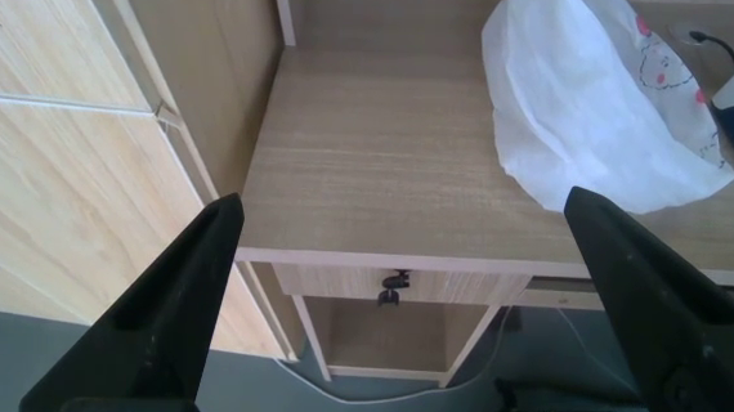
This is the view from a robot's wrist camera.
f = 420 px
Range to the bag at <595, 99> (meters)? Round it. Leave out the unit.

0.39

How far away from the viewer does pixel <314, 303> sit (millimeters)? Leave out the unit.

690

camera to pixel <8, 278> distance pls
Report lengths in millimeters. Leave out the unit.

777

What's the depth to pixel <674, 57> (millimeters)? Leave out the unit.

490

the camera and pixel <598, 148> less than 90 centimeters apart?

yes

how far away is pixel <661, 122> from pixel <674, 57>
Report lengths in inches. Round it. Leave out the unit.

6

